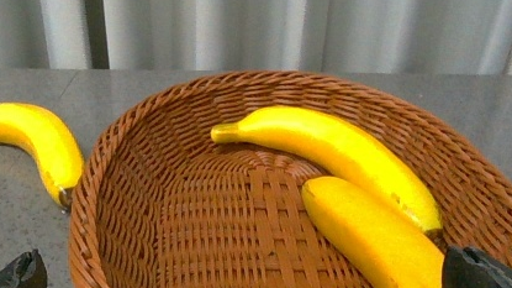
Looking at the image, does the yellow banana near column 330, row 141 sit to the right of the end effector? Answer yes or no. yes
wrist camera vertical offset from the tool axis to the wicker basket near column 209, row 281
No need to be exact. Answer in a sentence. In the eye-in-hand camera, the up/down gap between the gripper's aim and the wicker basket near column 209, row 281 is 15 centimetres down.
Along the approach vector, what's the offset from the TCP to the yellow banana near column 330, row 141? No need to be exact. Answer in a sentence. Looking down the gripper's axis, the fingertips are behind the yellow banana near column 330, row 141 by 26 centimetres.
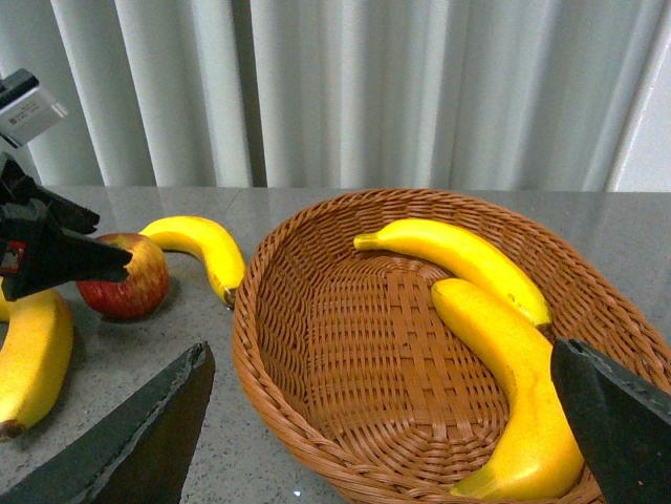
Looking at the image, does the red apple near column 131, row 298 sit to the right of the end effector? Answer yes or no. no
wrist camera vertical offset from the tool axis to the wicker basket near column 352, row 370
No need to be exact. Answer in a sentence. In the eye-in-hand camera, the up/down gap between the gripper's aim and the wicker basket near column 352, row 370 is 15 centimetres down.
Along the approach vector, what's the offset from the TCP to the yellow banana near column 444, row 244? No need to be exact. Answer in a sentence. Looking down the gripper's axis, the fingertips are behind the yellow banana near column 444, row 244 by 27 centimetres.
